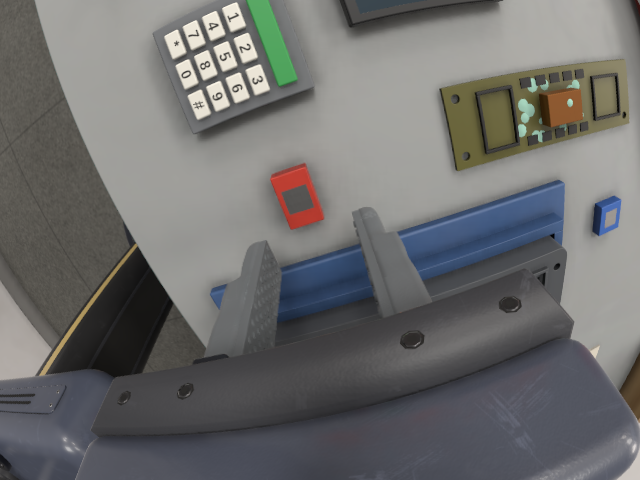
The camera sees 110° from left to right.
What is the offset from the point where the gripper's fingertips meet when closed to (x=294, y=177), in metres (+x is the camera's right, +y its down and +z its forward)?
(-0.011, -0.034, 0.014)

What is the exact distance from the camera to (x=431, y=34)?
144 mm

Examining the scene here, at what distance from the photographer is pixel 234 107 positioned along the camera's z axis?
0.492 ft

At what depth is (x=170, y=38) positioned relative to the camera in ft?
0.421

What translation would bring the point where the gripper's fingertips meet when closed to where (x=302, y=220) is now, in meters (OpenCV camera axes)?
(-0.007, -0.012, 0.026)

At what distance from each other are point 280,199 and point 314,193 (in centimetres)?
1.8

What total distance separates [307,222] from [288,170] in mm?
31

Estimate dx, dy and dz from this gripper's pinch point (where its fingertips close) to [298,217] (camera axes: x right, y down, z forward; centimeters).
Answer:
(-0.9, -1.4, 2.5)

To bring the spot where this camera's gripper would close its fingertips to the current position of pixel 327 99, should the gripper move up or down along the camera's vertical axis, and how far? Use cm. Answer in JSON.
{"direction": "up", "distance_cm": 7.4}

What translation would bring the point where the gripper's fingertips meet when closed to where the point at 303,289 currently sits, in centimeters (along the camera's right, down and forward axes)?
(-0.8, 3.0, 5.0)

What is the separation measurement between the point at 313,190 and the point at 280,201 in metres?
0.019

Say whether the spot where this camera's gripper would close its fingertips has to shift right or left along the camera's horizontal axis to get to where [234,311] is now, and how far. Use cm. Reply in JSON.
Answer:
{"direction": "left", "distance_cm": 2.7}

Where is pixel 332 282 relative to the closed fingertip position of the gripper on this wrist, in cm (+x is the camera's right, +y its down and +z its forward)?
(1.0, 2.5, 4.8)

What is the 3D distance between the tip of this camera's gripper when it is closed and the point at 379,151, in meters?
0.064

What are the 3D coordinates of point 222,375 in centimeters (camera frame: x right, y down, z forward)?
(-2.1, 3.0, 6.7)

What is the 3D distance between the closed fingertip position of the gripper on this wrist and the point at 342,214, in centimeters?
4.2

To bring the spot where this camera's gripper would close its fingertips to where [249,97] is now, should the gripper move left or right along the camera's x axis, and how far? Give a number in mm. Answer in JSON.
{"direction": "left", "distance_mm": 31}

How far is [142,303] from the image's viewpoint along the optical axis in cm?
61.9

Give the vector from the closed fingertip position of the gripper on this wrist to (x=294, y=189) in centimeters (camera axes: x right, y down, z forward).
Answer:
(-1.1, -2.8, 1.7)

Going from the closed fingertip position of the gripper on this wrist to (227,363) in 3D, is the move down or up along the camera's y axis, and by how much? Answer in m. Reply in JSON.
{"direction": "down", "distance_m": 0.026}
